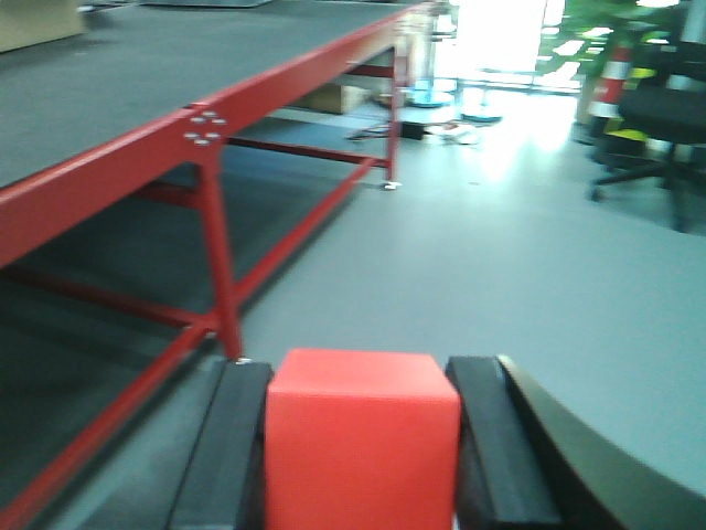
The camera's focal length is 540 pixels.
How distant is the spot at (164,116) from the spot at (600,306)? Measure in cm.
I get 144.1 centimeters.
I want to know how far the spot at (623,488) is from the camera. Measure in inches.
About 2.8 inches.
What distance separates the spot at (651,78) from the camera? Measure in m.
It's 2.501 meters away.
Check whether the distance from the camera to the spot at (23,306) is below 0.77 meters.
No
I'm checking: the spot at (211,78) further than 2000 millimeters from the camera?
No
